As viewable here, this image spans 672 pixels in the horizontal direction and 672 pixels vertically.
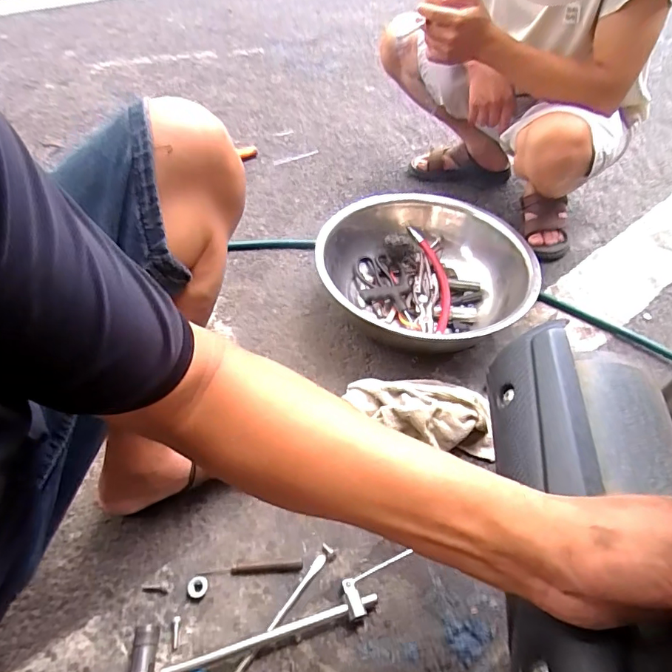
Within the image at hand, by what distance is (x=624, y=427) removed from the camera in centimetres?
35.5

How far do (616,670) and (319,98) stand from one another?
1.50 meters

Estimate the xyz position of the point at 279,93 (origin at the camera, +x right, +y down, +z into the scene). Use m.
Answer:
(-0.180, -0.765, 1.512)

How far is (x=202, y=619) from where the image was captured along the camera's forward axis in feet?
1.83

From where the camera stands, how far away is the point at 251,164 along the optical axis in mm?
1216

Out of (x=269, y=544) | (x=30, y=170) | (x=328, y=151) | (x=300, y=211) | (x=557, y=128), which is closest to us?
(x=30, y=170)

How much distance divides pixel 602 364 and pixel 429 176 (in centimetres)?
91.4

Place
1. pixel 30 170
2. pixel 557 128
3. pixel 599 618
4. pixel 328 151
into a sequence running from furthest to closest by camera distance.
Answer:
1. pixel 328 151
2. pixel 557 128
3. pixel 599 618
4. pixel 30 170

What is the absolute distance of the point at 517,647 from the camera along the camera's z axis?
0.28m

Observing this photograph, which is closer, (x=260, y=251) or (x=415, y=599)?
(x=415, y=599)

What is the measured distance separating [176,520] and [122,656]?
154 millimetres

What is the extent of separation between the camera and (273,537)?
24.29 inches

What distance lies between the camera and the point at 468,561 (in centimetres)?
25.8

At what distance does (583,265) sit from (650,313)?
0.17 m

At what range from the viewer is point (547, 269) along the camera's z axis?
996 mm

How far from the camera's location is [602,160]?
758 millimetres

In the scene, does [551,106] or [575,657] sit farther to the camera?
[551,106]

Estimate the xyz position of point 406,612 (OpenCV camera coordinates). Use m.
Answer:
(0.083, 0.328, 0.569)

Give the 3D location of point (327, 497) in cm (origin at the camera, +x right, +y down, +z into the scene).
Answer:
(-0.5, 9.7, 28.6)

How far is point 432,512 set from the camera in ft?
0.85

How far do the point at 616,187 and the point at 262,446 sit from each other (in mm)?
1240

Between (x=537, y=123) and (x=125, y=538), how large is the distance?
869 millimetres

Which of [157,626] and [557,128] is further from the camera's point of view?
[557,128]
